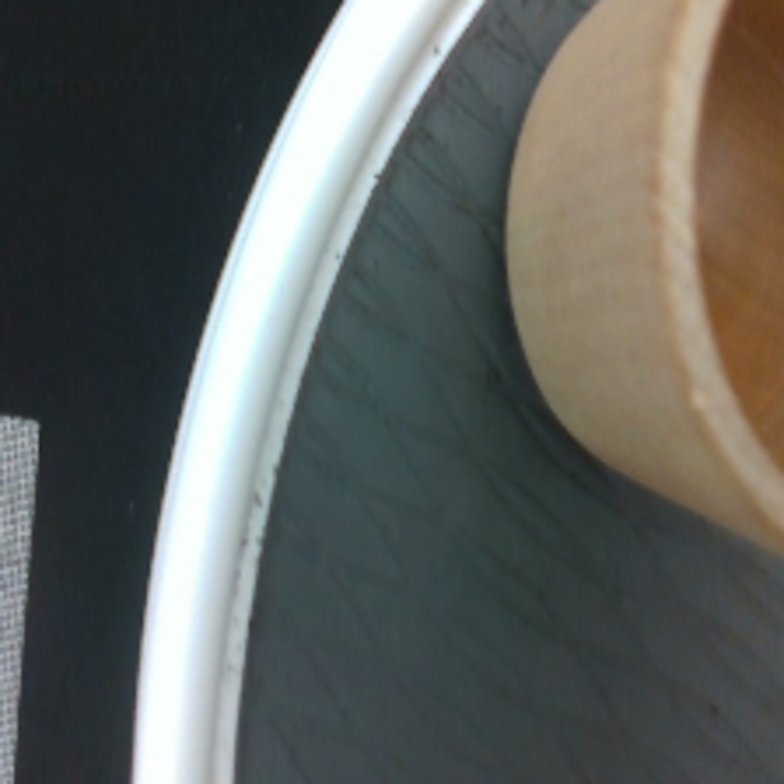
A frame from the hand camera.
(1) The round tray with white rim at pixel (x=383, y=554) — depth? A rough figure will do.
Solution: From the viewpoint of this photo, the round tray with white rim at pixel (x=383, y=554) is 16 cm away.
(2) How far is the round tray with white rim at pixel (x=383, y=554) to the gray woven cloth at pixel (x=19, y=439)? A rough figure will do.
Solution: The Euclidean distance from the round tray with white rim at pixel (x=383, y=554) to the gray woven cloth at pixel (x=19, y=439) measures 21 cm.
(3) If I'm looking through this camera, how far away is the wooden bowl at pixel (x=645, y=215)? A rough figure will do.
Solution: Seen from the camera, the wooden bowl at pixel (x=645, y=215) lies at a depth of 10 cm.
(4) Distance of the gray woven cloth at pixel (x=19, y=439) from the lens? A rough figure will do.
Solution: From the viewpoint of this photo, the gray woven cloth at pixel (x=19, y=439) is 32 cm away.
